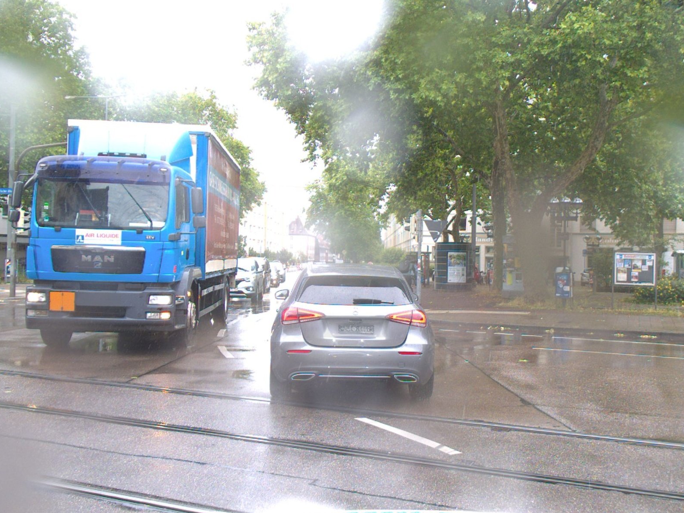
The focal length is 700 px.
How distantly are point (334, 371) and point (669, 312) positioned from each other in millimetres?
19712

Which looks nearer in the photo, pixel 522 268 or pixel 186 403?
pixel 186 403

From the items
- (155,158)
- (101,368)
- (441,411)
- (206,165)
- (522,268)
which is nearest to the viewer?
(441,411)

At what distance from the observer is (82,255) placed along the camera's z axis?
1064 centimetres

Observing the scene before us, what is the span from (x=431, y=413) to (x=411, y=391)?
0.29m

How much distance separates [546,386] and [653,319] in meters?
13.5

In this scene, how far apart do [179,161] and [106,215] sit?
1.67 m

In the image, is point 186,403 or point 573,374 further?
point 573,374

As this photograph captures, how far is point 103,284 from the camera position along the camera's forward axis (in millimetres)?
10770

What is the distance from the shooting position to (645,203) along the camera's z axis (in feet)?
101

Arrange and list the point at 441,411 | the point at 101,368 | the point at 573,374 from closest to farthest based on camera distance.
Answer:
1. the point at 441,411
2. the point at 573,374
3. the point at 101,368

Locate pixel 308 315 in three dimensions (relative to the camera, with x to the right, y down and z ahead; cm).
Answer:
(-33, 56, 694)

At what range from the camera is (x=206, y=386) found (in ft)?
26.4

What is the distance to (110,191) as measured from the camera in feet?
42.1

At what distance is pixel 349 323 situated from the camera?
697 centimetres

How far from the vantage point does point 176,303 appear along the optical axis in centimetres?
1097

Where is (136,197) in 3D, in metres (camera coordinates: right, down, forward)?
(-3.75, -1.03, 12.87)

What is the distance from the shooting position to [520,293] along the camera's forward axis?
31.3m

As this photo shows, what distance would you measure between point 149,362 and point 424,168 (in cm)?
3446

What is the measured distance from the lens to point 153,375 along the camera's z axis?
8995 millimetres

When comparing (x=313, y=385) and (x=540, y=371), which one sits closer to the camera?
(x=313, y=385)

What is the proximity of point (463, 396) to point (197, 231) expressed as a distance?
6.92 meters

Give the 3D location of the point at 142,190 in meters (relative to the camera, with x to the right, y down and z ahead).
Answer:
(-3.65, -1.16, 12.85)
